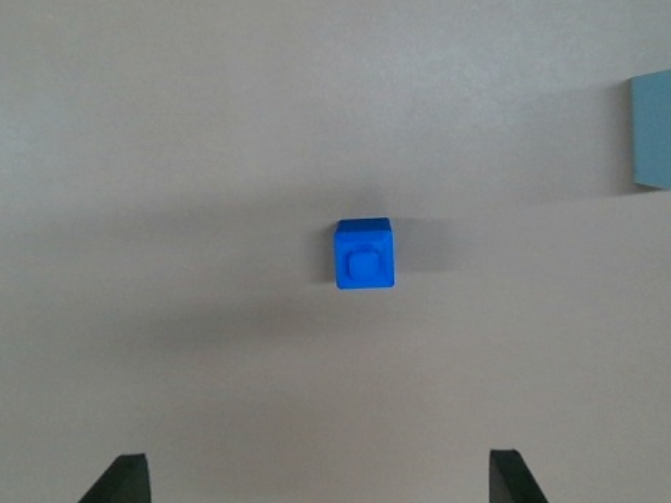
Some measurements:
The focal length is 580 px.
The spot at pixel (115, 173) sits 51.9 cm from the camera.
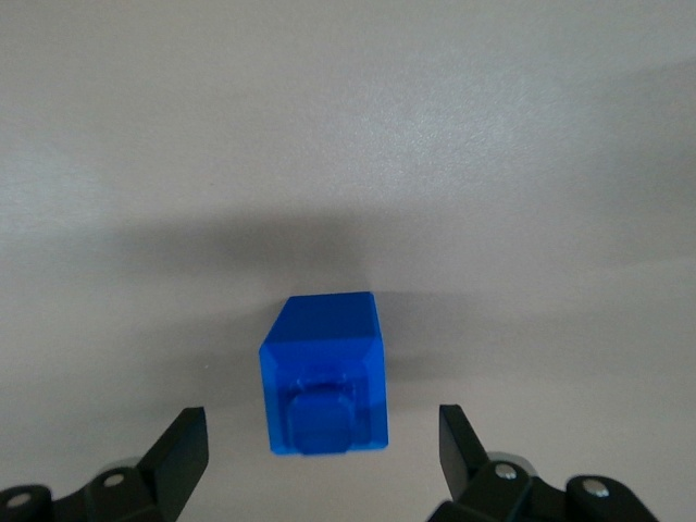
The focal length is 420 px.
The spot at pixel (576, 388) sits 22.7 cm from the camera.
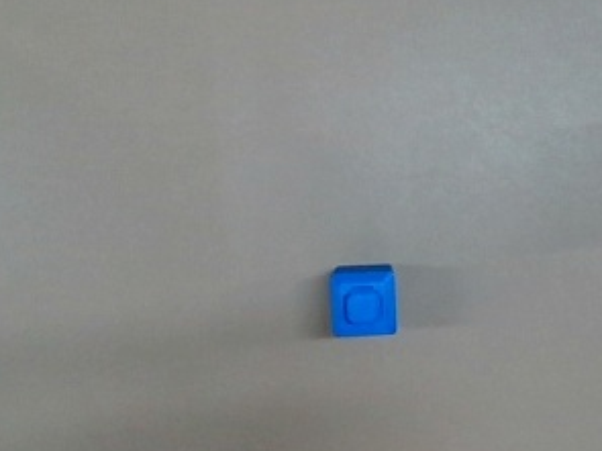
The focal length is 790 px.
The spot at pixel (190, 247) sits 64.0 cm from the camera.
